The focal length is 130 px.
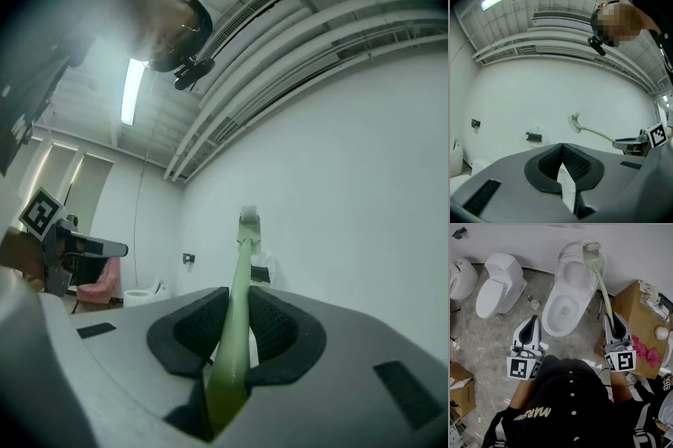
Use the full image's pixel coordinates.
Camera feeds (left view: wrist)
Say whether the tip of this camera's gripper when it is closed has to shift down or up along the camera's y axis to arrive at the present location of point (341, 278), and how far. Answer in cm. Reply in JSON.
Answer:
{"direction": "down", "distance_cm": 18.9}

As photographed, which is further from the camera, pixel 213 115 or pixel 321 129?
pixel 213 115

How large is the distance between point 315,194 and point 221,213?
2.987 ft

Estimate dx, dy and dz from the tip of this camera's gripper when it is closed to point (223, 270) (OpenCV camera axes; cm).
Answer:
(-1.5, 35.9, 102.2)

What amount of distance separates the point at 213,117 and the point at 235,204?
3.616 ft

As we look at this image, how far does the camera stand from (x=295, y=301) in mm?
73

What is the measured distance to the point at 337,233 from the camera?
47.9 cm

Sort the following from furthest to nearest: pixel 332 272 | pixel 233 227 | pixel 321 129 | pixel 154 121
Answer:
1. pixel 154 121
2. pixel 233 227
3. pixel 321 129
4. pixel 332 272

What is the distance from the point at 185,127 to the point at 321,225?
2.227 metres

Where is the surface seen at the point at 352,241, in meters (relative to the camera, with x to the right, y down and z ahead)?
(0.548, 0.078, 0.417)

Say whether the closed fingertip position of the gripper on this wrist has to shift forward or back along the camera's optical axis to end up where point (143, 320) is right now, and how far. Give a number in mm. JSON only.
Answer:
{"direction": "back", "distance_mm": 52}

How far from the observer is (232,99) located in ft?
3.320

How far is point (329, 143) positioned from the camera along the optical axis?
1.846 ft

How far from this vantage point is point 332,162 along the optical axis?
0.544 metres

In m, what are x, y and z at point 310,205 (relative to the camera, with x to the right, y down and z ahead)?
(0.464, -0.096, 0.614)

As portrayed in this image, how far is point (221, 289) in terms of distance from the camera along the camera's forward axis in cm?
10.2

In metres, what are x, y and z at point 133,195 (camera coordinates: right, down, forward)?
(-1.749, -0.533, 2.307)

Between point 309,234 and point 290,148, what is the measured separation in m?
0.640

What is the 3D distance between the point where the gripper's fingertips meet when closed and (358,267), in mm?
619

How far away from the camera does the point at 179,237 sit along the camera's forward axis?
236.5 cm

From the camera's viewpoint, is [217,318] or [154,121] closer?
[217,318]

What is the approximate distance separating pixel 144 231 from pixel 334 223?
2.746 metres

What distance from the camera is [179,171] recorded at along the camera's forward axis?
7.680 feet

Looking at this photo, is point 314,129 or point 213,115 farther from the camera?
point 213,115

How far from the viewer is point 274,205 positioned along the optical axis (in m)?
0.827

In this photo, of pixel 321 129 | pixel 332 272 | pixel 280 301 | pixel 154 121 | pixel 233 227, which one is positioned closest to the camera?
pixel 280 301

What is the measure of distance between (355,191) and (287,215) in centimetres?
39.0
